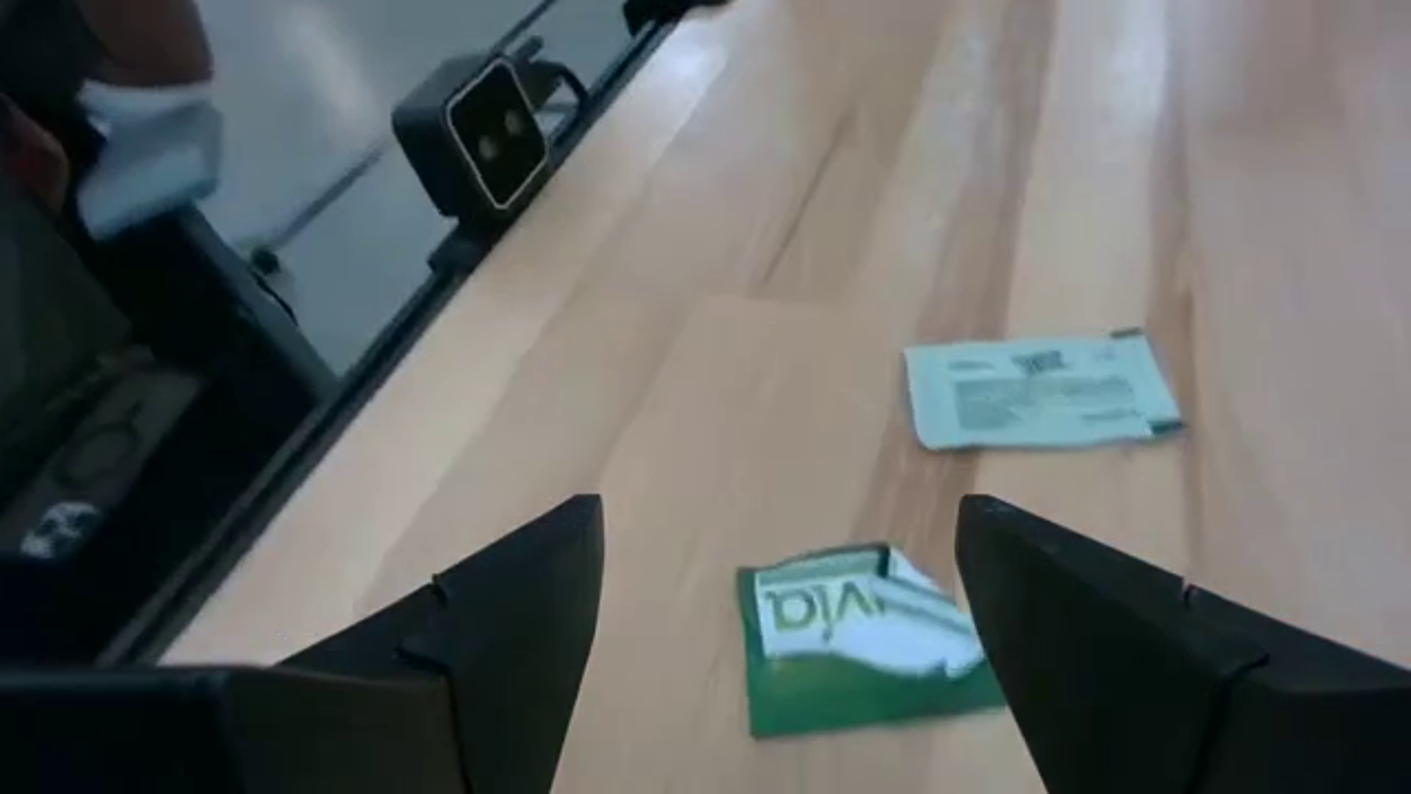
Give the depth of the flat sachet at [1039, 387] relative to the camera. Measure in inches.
7.3 inches
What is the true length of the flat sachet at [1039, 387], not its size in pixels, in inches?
2.5 inches
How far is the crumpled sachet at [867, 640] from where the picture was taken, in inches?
6.0 inches
